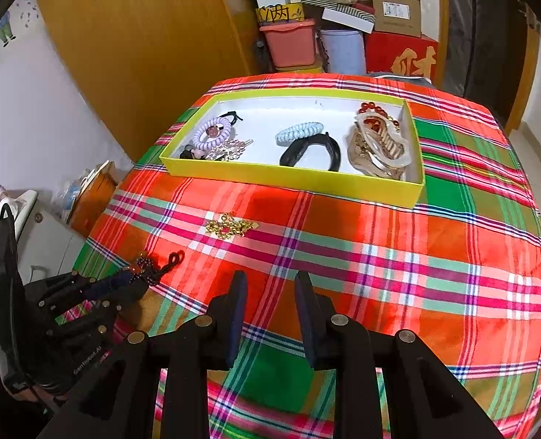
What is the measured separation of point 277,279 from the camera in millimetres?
168

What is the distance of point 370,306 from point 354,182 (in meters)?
0.098

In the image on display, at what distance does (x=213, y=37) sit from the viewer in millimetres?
529

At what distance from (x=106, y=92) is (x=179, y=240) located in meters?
0.992

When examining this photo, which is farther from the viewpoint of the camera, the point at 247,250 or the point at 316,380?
the point at 247,250

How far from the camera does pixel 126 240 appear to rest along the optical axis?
22.5 centimetres

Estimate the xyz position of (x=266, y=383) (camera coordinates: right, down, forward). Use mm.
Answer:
(-2, 113, 126)

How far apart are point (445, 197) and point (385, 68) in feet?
3.350

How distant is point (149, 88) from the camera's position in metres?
0.692

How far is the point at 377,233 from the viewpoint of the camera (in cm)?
17.0

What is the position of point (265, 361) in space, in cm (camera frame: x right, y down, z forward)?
(-0.3, 9.9, 13.5)

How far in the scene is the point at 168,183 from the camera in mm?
260

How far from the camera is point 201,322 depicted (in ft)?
0.248

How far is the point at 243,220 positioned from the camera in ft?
0.673

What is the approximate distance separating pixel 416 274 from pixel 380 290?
1.33 inches

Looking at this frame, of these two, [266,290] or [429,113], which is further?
[429,113]

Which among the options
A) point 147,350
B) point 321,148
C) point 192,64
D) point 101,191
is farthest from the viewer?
point 101,191

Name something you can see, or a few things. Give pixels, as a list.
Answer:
- black band (311,155)
- purple coil hair tie (212,133)
- pale blue coil tie (299,132)
